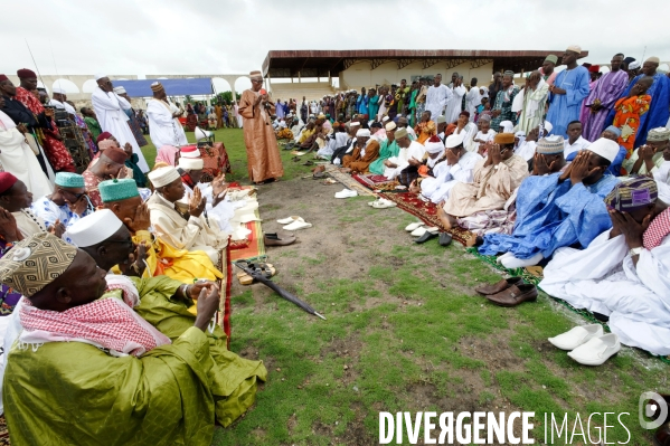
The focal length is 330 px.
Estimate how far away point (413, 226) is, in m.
4.922
